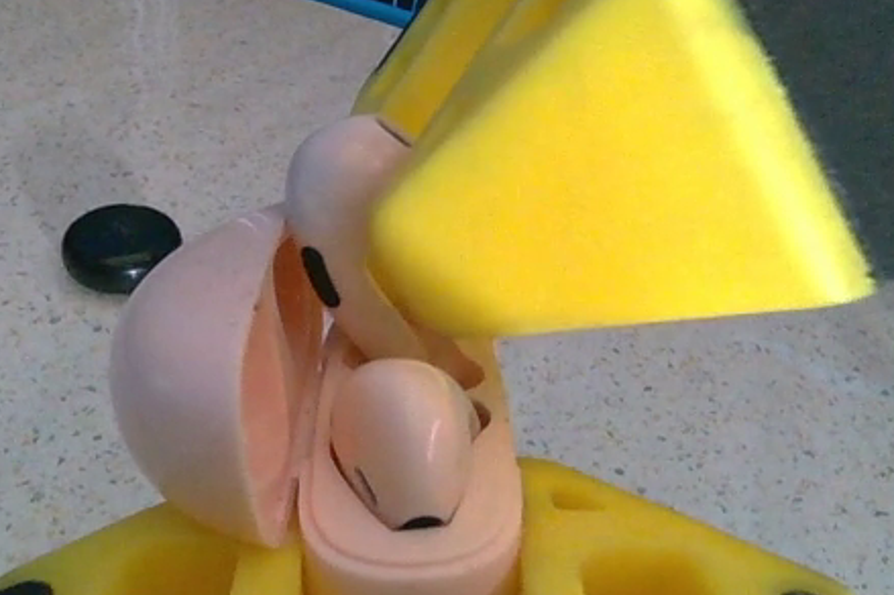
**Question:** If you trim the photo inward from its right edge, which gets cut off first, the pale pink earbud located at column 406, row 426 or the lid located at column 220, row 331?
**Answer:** The pale pink earbud.

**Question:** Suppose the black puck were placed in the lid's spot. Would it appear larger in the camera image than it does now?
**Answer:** Yes.

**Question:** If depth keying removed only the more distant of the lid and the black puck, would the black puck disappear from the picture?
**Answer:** Yes.

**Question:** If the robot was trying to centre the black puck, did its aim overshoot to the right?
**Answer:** Yes.

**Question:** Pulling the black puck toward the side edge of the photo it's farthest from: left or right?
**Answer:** Right.

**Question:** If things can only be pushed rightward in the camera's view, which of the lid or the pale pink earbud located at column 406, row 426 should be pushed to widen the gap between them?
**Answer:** The pale pink earbud.

